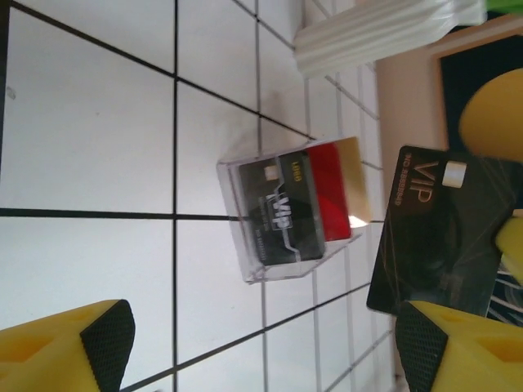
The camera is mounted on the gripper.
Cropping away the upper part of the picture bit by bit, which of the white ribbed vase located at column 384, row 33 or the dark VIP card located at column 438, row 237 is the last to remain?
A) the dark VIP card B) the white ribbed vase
A
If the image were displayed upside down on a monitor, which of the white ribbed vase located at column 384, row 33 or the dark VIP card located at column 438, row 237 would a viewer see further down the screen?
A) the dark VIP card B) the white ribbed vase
B
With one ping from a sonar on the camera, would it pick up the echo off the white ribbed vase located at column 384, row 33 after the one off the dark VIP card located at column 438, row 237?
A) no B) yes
B
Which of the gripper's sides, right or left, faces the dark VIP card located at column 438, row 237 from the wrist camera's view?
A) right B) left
A
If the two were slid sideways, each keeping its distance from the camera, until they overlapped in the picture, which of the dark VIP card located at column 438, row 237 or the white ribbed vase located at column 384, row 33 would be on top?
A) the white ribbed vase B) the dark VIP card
B
